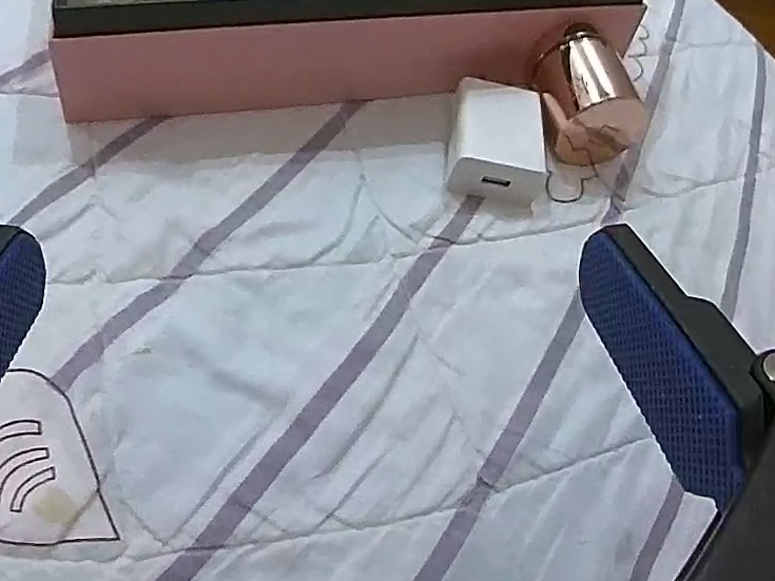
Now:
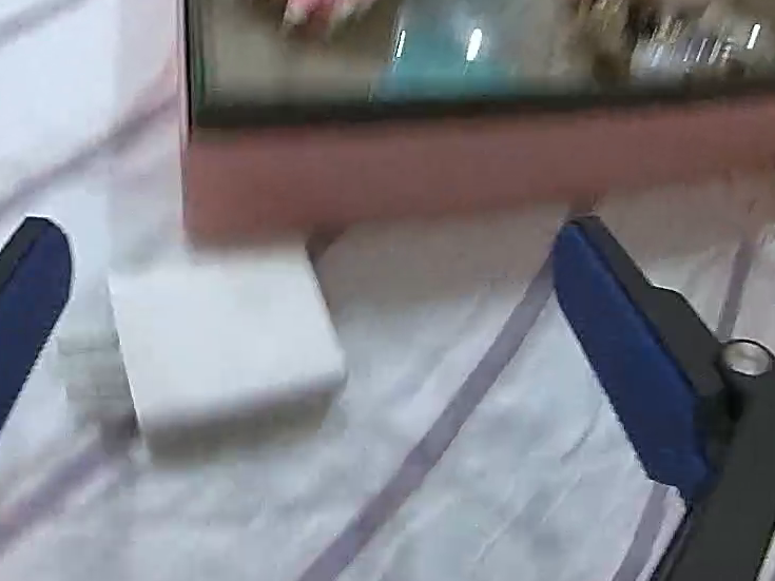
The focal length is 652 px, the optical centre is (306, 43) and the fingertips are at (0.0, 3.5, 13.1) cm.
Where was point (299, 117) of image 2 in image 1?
[111, 19]
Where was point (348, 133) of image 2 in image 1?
[157, 33]
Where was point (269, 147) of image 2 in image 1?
[105, 44]
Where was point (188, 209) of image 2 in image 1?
[61, 94]
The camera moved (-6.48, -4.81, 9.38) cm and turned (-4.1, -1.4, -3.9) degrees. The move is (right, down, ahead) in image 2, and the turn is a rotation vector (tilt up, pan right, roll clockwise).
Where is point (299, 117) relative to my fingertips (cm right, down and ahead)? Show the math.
Same point in image 1: (111, 19)
Lens distortion: small
With the camera's turn undone = (111, 19) rotated by (4.1, 1.4, 3.9) degrees = (131, -40)
Shift in x = 131 - 299 = -168 px
Pixels from centre = 131 - 306 = -175 px
Depth = (focal length × move right - pixels from centre × move ahead) / shift = (652 × (-6.48) - (-175) × 9.38) / (-168) = (-4224.96 - (-1641.5)) / (-168) = -2583.46 / (-168) = 15.4 cm
Right of the camera = (x - centre x) × depth / focal length = (299 - 306) × 15.4 / 652 = -0.2 cm
Down from the camera = (y - centre y) × depth / focal length = (117 - 43) × 15.4 / 652 = 1.7 cm
Offset = (right, down, depth) - fingertips = (-0.2, 1.7, 15.4) - (0.0, 3.5, 13.1) = (-0.2, -1.8, 2.3) cm
Between the fingers? no
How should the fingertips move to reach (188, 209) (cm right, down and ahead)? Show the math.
Same point in image 1: (61, 94)
Lens distortion: small
With the camera's turn undone = (61, 94) rotated by (4.1, 1.4, 3.9) degrees = (78, 31)
Shift in y = 31 - 209 = -178 px
Pixels from centre = 31 - 43 = -12 px
Depth = (focal length × move down - pixels from centre × move ahead) / shift = (652 × (-4.81) - (-12) × 9.38) / (-178) = (-3136.12 - (-112.56)) / (-178) = -3023.56 / (-178) = 17.0 cm
Right of the camera ≈ -3.2 cm
Down from the camera ≈ 4.5 cm
Offset = (right, down, depth) - fingertips = (-3.2, 4.5, 17.0) - (0.0, 3.5, 13.1) = (-3.2, 1.0, 3.9) cm
Between the fingers? no
